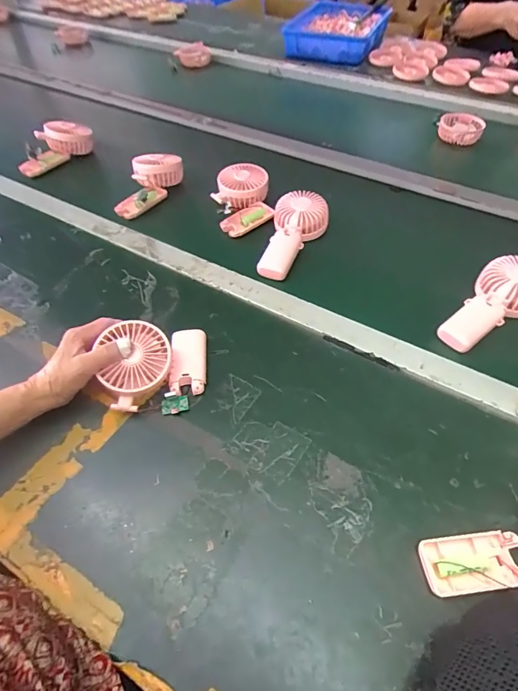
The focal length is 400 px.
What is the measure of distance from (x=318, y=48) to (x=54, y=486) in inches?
52.93

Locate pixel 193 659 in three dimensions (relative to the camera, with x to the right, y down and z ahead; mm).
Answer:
(-54, 257, 324)

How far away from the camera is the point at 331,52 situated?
1.171 metres

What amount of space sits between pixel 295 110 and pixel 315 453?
3.736 feet

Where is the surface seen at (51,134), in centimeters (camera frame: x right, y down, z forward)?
(-41.8, -42.6, 79.9)

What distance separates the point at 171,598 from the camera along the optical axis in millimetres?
351

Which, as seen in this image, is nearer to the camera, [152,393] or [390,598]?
[390,598]

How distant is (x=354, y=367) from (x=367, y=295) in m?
0.350

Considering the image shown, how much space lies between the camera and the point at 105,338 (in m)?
0.462

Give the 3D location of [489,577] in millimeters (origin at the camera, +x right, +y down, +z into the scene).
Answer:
(204, 206, 350)

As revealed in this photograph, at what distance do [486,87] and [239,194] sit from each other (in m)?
0.836

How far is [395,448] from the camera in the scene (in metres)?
0.438

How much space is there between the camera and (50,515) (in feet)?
1.296

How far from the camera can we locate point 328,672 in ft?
1.051

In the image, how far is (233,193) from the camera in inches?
27.48

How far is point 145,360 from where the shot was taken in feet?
1.497

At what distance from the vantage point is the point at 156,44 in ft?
4.361

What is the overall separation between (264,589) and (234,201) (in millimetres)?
598

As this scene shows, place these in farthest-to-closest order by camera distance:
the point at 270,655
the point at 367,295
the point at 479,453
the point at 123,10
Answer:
1. the point at 123,10
2. the point at 367,295
3. the point at 479,453
4. the point at 270,655

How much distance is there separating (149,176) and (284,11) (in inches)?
67.17

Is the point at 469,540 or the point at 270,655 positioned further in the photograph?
the point at 469,540

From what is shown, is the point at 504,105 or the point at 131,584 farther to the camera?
the point at 504,105

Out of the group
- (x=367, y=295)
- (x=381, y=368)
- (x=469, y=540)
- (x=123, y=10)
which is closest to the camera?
(x=469, y=540)
